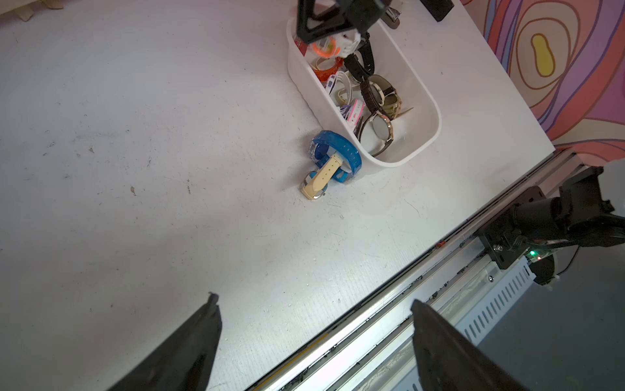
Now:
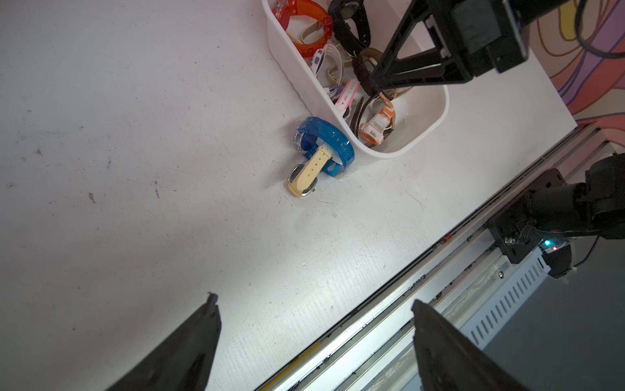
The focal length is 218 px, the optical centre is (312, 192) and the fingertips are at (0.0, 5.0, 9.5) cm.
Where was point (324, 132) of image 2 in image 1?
[336, 143]
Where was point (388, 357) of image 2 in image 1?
[389, 349]
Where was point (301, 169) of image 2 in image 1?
[315, 174]
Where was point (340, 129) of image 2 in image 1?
[349, 141]
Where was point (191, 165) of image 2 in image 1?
[219, 167]
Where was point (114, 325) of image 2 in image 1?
[146, 304]
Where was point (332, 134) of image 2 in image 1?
[343, 145]
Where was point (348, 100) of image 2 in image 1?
[356, 117]
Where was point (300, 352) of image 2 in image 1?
[309, 339]
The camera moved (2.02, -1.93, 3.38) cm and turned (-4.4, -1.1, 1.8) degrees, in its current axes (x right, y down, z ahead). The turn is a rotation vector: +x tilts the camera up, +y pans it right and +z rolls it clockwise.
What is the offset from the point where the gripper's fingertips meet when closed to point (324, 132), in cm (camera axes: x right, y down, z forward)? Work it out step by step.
Same point in image 1: (336, 143)
Lens distortion: small
Corrected for the turn = (336, 143) rotated by (4.4, 1.1, -1.8) degrees = (339, 124)
Disparity in x = 339 - 324 = 15 px
Pixels from centre = 339 - 312 = 27 px
Depth = (focal length * move right - pixels from centre * move ahead) / disparity = (218 * 2.02 - 27 * 3.38) / 15 = (440.36 - 91.26) / 15 = 349.1 / 15 = 23.3 cm
Right of the camera ~ 1.2 cm
Down from the camera ~ -6.0 cm
Offset = (right, down, depth) - fingertips = (1.2, -6.0, 23.3) - (0.0, 5.0, 9.5) = (1.2, -11.0, 13.8) cm
If I closed now, would that point be between the fingertips? no
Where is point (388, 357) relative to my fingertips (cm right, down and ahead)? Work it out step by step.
Same point in image 1: (389, 349)
Lens distortion: small
Corrected for the turn = (389, 349) rotated by (4.4, 1.1, -1.8) degrees = (394, 323)
Disparity in y = 323 - 357 = -34 px
Pixels from centre = 323 - 192 = 131 px
Depth = (focal length * move down - pixels from centre * move ahead) / disparity = (218 * (-1.93) - 131 * 3.38) / (-34) = (-420.74 - 442.78) / (-34) = -863.52 / (-34) = 25.4 cm
Right of the camera ~ 8.8 cm
Down from the camera ~ 18.0 cm
Offset = (right, down, depth) - fingertips = (8.8, 18.0, 25.4) - (0.0, 5.0, 9.5) = (8.8, 13.0, 15.9) cm
If I closed now, would that point be between the fingertips? no
